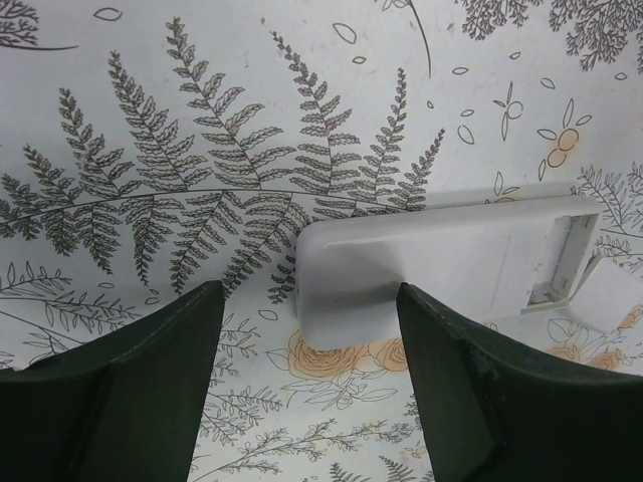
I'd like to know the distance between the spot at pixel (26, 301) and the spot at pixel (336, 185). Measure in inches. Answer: Roughly 4.7 inches.
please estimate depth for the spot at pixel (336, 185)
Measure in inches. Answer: Its depth is about 5.7 inches.
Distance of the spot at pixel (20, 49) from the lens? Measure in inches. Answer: Depth: 4.1 inches.
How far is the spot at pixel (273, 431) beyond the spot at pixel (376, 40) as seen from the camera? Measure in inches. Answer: 3.0 inches.
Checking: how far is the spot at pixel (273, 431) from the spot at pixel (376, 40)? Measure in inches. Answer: approx 7.2 inches
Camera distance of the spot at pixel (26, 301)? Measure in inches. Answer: Depth: 5.5 inches.
